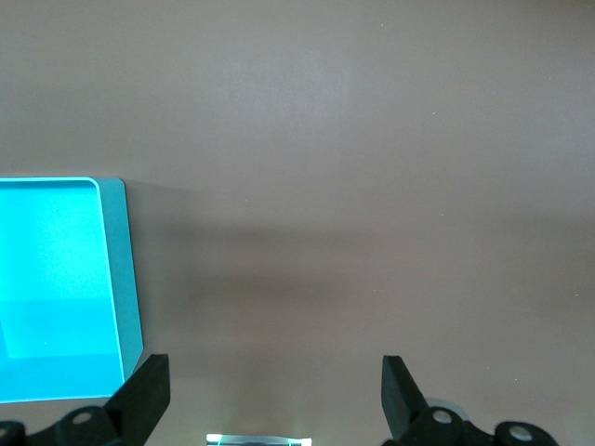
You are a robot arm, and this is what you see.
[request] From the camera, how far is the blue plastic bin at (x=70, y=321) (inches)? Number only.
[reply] 23.8
